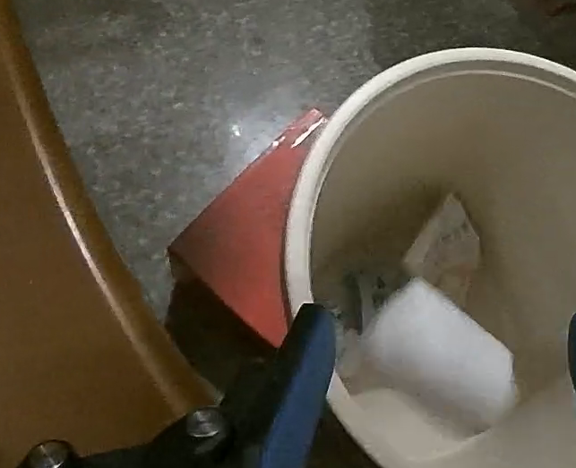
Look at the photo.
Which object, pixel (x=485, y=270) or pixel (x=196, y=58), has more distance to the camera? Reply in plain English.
It's pixel (x=196, y=58).
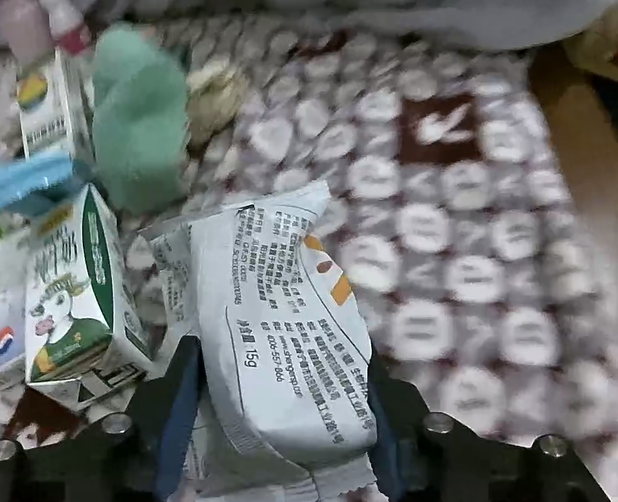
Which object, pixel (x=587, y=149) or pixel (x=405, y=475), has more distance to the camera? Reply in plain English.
It's pixel (x=587, y=149).
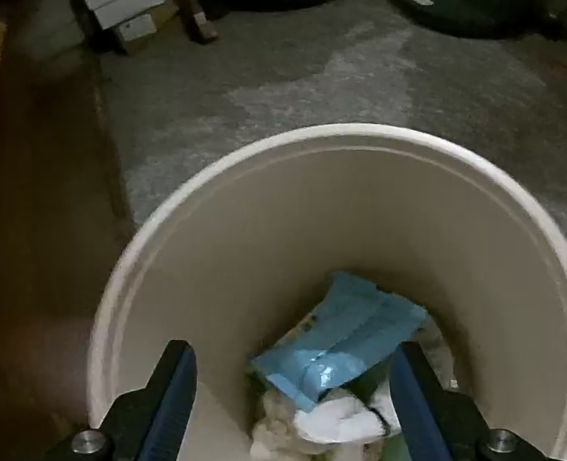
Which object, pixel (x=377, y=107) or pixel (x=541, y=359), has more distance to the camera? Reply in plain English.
It's pixel (x=377, y=107).
